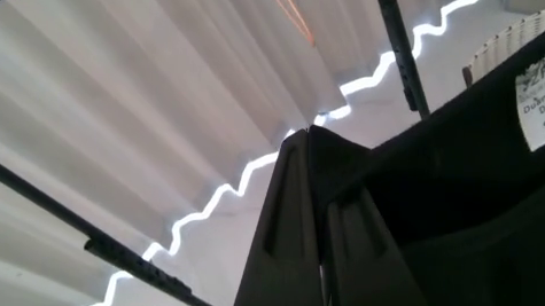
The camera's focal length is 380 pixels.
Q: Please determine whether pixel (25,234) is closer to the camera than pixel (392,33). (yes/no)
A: No
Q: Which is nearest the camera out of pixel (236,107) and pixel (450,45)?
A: pixel (236,107)
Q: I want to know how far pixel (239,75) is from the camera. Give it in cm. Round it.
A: 130
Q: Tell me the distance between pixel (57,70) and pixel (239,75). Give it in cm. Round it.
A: 55
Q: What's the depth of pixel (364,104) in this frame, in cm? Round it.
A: 159
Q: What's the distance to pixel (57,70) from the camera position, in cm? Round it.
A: 103
